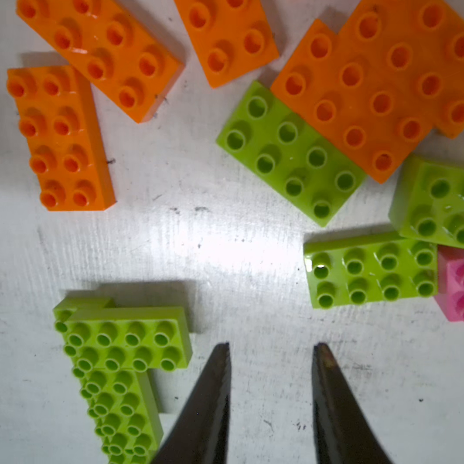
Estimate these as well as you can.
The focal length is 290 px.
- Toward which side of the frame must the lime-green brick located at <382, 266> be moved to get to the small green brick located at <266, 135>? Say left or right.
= left
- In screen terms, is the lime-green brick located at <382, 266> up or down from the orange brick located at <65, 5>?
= down
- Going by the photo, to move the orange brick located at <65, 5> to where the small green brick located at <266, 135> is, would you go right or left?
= right
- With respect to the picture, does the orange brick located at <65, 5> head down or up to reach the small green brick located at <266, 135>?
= down
